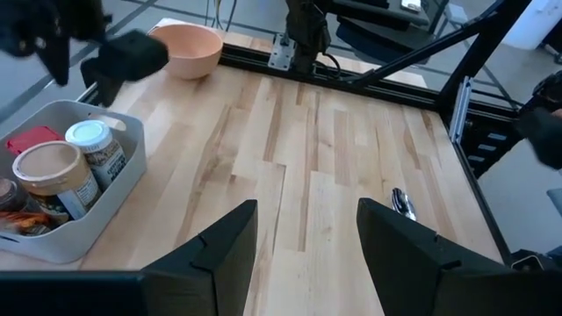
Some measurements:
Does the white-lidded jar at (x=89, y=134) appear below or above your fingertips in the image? The white-lidded jar at (x=89, y=134) appears above the fingertips in the image.
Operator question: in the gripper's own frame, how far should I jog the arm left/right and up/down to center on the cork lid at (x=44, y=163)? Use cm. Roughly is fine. The in-plane displacement from the gripper axis to the cork lid at (x=44, y=163) amounts to 26 cm left and 5 cm down.
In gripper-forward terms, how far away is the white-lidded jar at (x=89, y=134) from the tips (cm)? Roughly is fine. 22 cm more.
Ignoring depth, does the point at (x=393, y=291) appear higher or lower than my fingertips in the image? In the image, the point at (x=393, y=291) appears lower than the fingertips.
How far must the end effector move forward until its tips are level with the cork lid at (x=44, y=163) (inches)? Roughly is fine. It's 7 in.
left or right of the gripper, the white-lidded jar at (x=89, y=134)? Confirmed: left.
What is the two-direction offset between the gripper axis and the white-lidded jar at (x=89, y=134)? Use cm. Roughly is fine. It's 24 cm left and 3 cm down in the gripper's frame.
